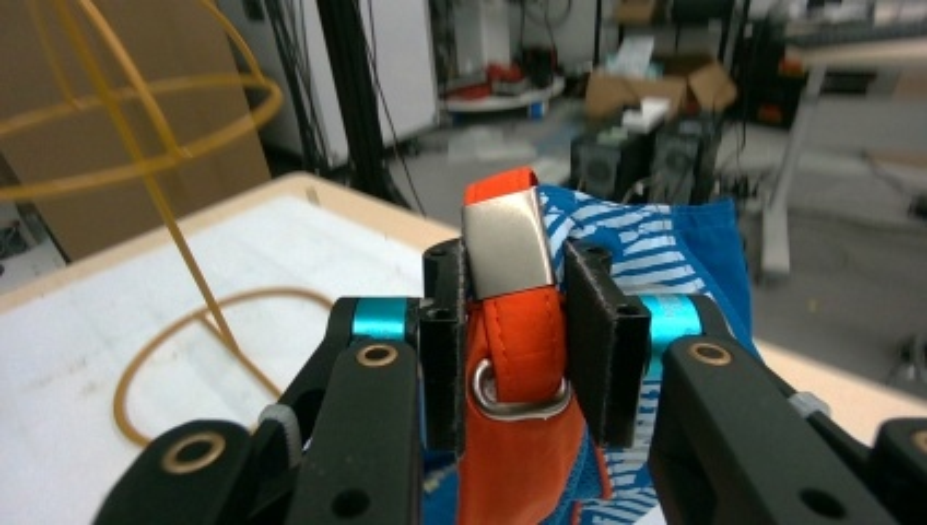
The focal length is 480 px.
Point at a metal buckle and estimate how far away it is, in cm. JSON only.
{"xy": [503, 224], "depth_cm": 10.6}
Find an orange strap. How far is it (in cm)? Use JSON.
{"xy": [519, 456], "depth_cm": 9.6}
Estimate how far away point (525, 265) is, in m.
0.10
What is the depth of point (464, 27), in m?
2.88
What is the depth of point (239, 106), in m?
1.75
